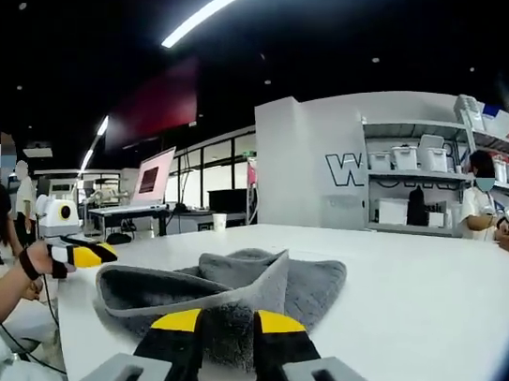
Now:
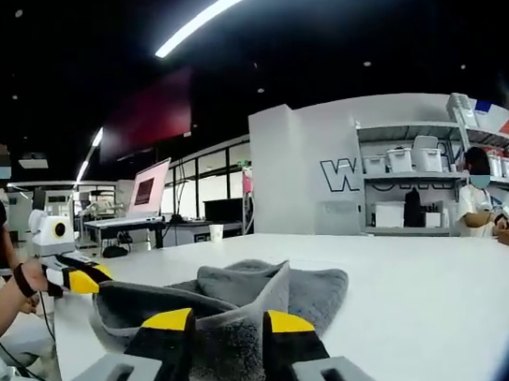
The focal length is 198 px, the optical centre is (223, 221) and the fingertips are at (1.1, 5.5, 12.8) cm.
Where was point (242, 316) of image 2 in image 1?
[238, 298]
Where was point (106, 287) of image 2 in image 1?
[110, 271]
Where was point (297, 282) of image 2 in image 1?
[296, 272]
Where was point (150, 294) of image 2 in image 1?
[153, 277]
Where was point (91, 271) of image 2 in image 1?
[95, 247]
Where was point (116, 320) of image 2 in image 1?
[119, 302]
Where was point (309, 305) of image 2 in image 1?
[307, 295]
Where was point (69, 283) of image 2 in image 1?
[73, 259]
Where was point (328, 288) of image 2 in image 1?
[327, 279]
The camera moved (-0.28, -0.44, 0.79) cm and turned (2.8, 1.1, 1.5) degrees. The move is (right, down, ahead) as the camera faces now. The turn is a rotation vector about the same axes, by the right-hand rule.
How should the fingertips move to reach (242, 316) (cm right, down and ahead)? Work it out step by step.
In image 1: (238, 298)
Lens distortion: small
Without the rotation = (238, 298) rotated by (-2.8, -1.1, -1.5) degrees = (237, 309)
Shift in y = 309 - 316 = -7 px, too small to triangulate
Depth ≈ 12.2 cm
Right of the camera ≈ 1.3 cm
Down from the camera ≈ 6.4 cm
From the fingertips = (right, down, depth) - fingertips = (1.3, 6.4, 12.2) - (1.1, 5.5, 12.8) = (0.2, 0.9, -0.6) cm
Between the fingers? yes
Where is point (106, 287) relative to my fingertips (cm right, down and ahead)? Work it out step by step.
In image 1: (110, 271)
Lens distortion: too large to triangulate
Depth ≈ 20.1 cm
Right of the camera ≈ -14.2 cm
Down from the camera ≈ 8.0 cm
From the fingertips = (right, down, depth) - fingertips = (-14.2, 8.0, 20.1) - (1.1, 5.5, 12.8) = (-15.3, 2.5, 7.3) cm
Between the fingers? no
